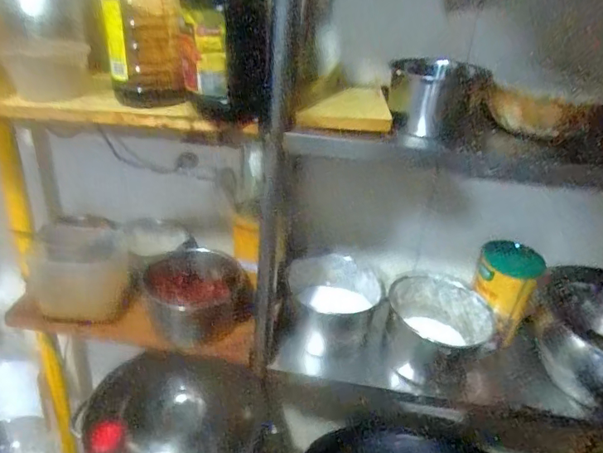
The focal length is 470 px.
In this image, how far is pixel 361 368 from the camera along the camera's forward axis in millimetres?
786

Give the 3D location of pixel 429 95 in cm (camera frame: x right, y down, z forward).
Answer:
(17.1, -17.5, 64.0)

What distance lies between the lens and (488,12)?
766mm

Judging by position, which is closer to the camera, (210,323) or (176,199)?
(210,323)

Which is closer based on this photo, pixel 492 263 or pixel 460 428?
pixel 492 263

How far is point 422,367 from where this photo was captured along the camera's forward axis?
0.79 metres

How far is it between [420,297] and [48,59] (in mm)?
727

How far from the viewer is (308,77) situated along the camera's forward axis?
97.0cm

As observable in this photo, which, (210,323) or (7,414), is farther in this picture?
(7,414)

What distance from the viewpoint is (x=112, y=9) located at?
23.37 inches

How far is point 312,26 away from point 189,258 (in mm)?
475

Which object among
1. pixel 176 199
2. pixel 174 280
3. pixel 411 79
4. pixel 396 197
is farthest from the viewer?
pixel 176 199

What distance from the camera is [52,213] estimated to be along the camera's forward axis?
1.03 meters

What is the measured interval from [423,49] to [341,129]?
1.202ft

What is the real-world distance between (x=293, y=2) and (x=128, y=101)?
0.899 ft

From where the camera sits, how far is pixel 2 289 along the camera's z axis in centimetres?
105.5

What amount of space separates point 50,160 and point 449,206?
82.0 centimetres

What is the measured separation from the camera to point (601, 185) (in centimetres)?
80.4

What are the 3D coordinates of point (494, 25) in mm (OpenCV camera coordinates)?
(314, -328, 785)

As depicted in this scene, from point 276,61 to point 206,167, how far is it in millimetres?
240

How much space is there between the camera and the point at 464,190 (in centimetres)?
81.8

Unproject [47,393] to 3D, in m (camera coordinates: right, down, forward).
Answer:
(-0.607, 0.399, 1.098)

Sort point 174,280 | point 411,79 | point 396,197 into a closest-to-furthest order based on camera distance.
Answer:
point 411,79
point 396,197
point 174,280
